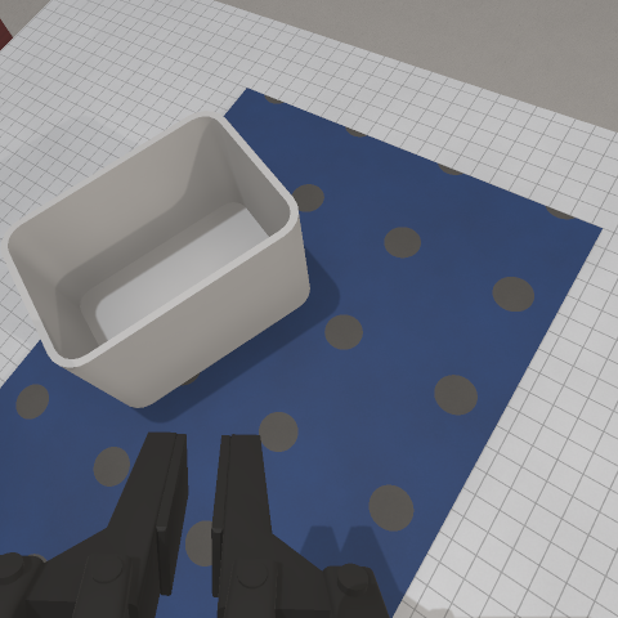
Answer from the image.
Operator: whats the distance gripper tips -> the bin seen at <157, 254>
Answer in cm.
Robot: roughly 18.4cm
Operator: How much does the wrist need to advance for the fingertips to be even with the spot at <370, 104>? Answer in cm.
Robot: roughly 23.7cm
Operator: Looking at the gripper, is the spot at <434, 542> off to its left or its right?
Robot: right
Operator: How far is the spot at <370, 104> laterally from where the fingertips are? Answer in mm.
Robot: 77mm right
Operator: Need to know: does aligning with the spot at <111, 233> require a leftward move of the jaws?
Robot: yes
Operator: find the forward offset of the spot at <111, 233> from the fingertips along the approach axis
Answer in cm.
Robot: roughly 15.7cm
